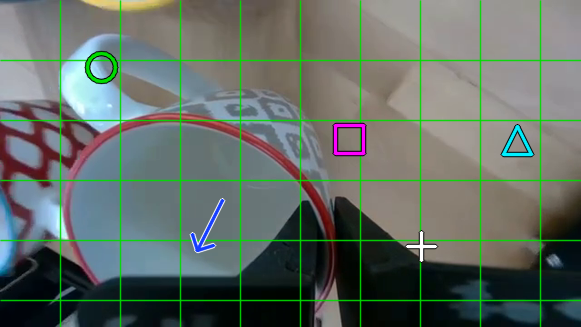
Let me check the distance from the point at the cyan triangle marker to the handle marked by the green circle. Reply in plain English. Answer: 27.8 cm
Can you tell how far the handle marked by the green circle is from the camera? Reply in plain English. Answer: Its depth is about 10.4 cm.
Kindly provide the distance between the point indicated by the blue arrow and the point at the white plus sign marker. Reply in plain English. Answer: That's roughly 22.1 cm.
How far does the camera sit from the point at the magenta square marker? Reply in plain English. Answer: Estimated at 25.0 cm.
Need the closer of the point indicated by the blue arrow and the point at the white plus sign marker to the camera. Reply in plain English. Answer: Pretty sure it's the point indicated by the blue arrow.
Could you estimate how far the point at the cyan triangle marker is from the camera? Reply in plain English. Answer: That's 23.0 cm.
